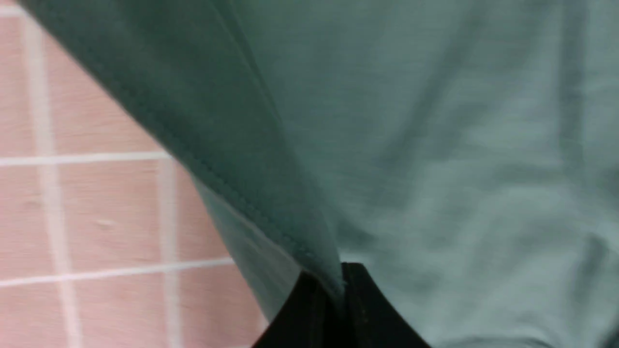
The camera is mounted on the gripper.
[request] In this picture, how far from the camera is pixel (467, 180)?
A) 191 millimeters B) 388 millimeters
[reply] A)
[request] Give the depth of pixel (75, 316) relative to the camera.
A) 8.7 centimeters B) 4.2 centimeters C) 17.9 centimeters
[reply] C)
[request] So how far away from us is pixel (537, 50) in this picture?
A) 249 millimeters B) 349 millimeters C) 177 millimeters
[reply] C)
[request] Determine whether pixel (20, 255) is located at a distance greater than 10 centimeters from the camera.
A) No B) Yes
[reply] B)
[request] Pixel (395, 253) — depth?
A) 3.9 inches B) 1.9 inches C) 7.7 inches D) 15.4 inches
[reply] C)
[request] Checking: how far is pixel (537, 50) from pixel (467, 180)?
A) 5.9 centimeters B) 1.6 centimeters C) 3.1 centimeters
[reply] A)
